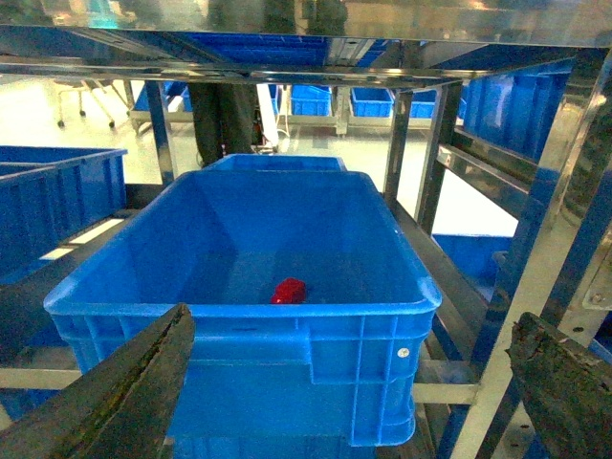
the blue box at (319, 367) fingertip range: 0.24 m
